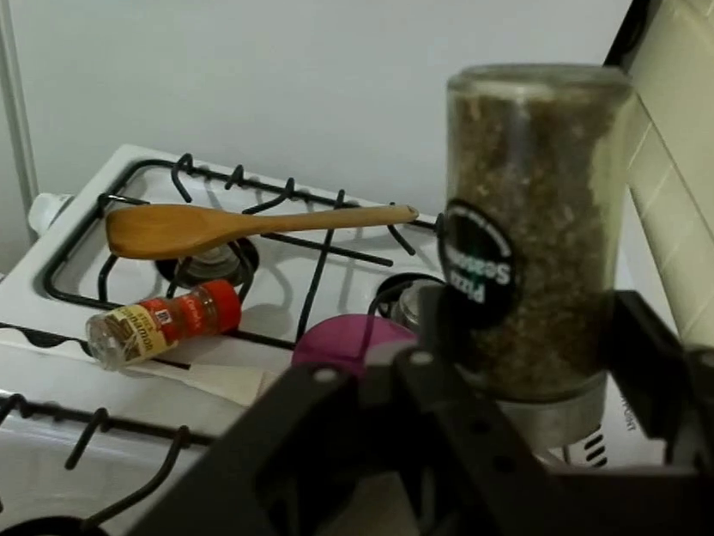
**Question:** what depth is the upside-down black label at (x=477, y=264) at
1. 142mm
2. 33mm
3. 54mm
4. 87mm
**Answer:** 1

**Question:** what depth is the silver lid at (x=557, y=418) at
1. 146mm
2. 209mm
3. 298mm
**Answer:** 1

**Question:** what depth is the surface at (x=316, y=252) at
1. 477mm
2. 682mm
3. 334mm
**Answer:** 2

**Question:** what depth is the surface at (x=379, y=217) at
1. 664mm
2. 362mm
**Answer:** 1

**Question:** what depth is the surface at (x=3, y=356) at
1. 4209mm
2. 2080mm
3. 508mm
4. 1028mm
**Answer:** 3

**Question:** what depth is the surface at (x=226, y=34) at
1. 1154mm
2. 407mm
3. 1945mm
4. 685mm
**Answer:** 4

